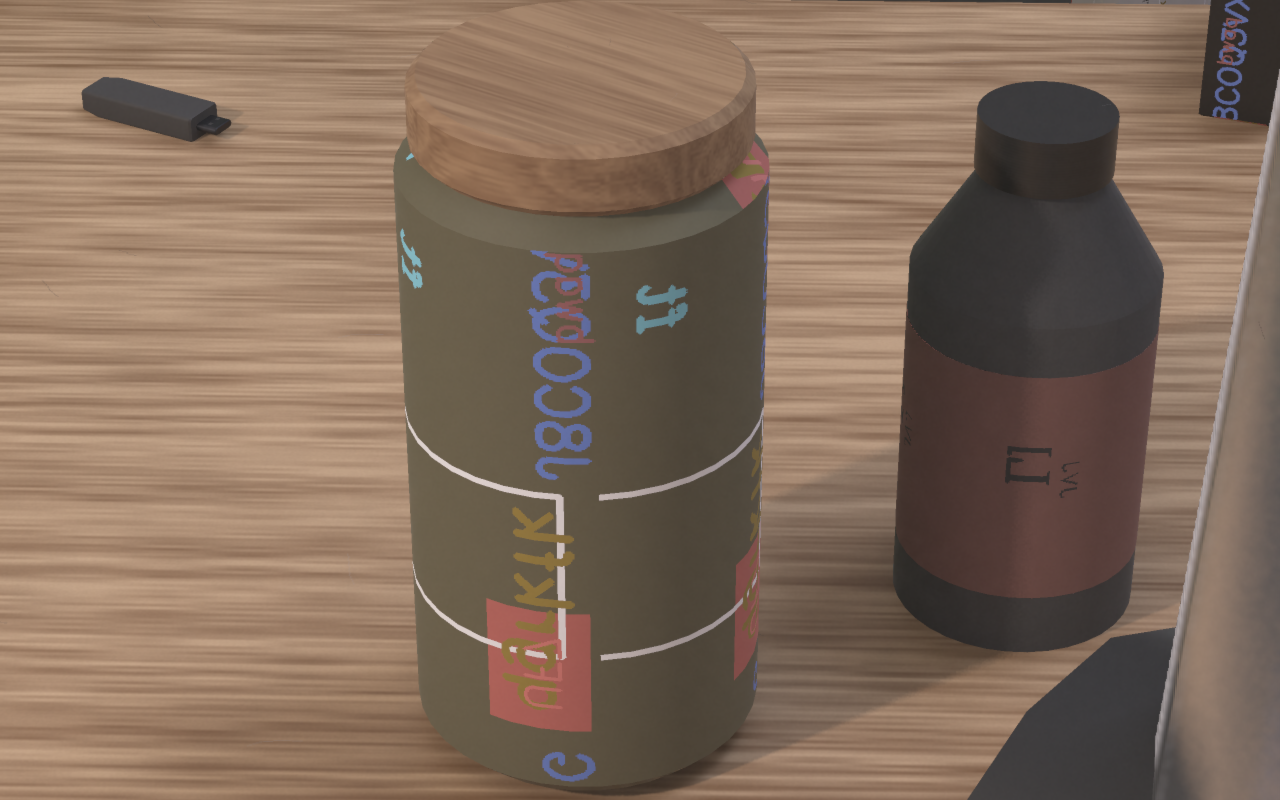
(1) Which of the plug at pixel x=153, y=108 or the bottle at pixel x=1027, y=383 is the shorter distance from the camera?
Solution: the bottle
(2) Find how much deeper the spot at x=335, y=304 is than the jar at pixel x=584, y=388 in this image. In centimetres, please. A rough figure will do.
Solution: approx. 23 cm
(3) Distance from camera to the spot at x=420, y=75: does it exceed 30 cm?
Solution: yes
(4) The jar at pixel x=584, y=388 from the bottle at pixel x=1027, y=383, distance? In centimetres, please. A rough figure will do.
Solution: approx. 11 cm
(5) Would you say the spot at x=540, y=277 lies more than 100 cm from where the camera is?
Solution: no
(6) Is it the spot at x=749, y=147 or the spot at x=222, y=583 that's closer to the camera?
Solution: the spot at x=749, y=147
